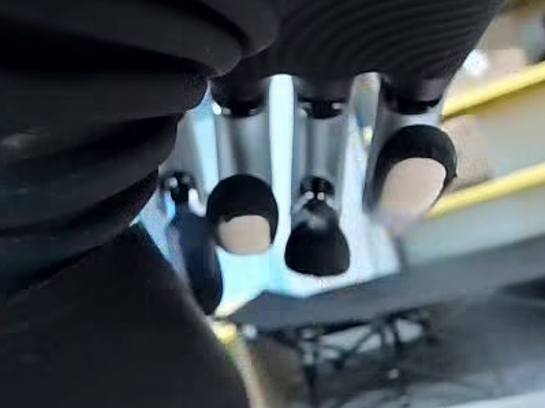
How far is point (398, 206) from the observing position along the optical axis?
117mm

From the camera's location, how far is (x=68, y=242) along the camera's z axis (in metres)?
0.066

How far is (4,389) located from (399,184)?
9.8cm

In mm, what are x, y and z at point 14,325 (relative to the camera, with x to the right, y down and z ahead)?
(-43, 20, 66)

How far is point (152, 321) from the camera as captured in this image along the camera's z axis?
8.6cm

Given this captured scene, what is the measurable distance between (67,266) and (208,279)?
3.7cm

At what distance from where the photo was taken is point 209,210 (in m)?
0.112

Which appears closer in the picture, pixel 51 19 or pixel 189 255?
pixel 51 19

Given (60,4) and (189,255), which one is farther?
(189,255)

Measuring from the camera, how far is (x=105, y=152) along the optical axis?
0.060 meters

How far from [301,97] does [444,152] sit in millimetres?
40

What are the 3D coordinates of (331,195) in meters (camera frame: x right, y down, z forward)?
(0.018, -0.002, 0.128)

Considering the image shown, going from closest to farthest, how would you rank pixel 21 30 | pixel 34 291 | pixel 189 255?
pixel 21 30
pixel 34 291
pixel 189 255

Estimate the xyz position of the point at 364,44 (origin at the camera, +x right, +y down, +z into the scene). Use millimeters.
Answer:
(17, -30, 82)

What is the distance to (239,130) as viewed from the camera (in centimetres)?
11.0

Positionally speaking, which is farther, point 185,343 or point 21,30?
point 185,343

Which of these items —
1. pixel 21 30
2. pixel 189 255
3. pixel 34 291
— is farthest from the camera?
pixel 189 255

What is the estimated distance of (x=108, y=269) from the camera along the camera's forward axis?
0.269ft

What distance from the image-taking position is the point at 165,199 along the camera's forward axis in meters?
0.104

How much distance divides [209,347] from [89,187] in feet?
0.169

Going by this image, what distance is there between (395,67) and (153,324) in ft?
0.242

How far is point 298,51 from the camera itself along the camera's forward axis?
83 mm
